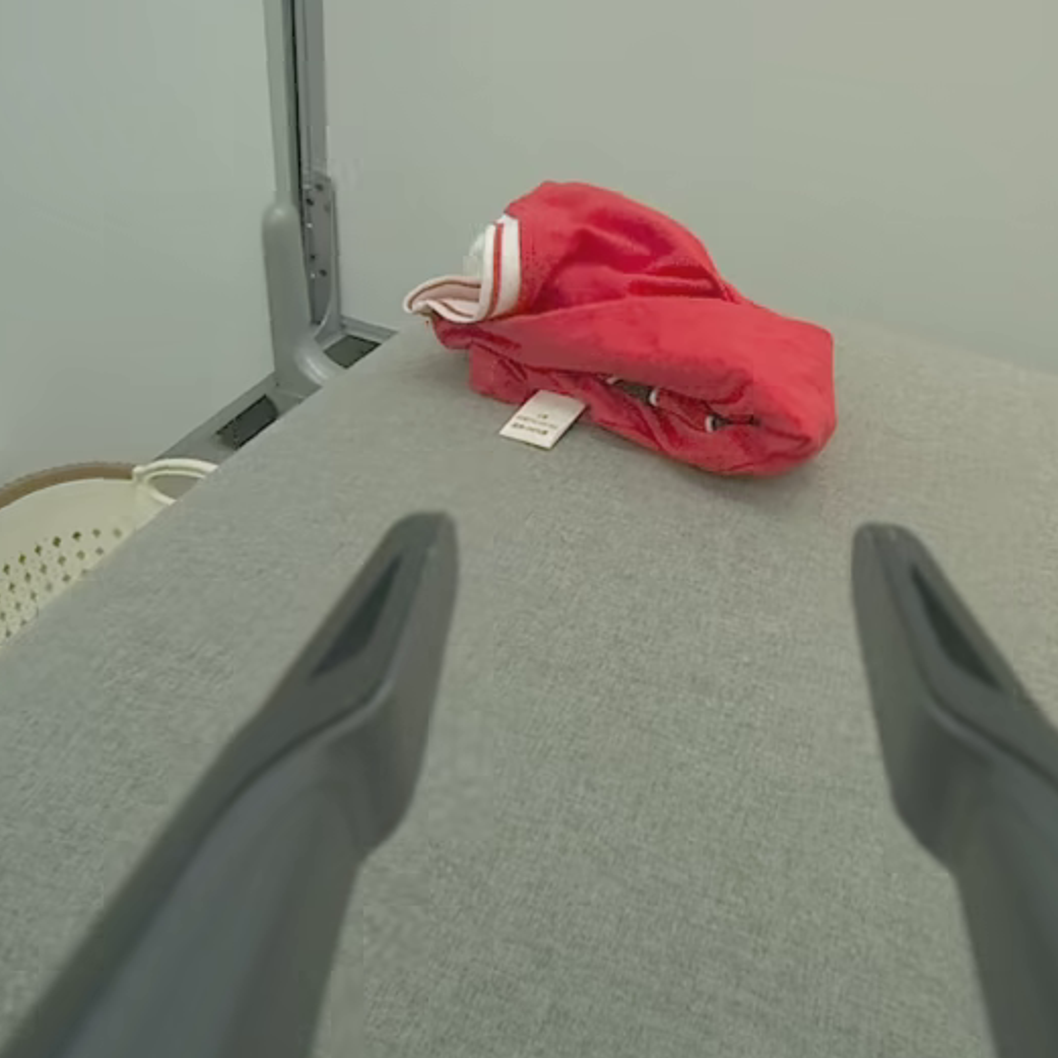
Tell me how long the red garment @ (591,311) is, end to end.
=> Roughly 16.2 centimetres
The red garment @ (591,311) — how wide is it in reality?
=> Roughly 9.4 centimetres
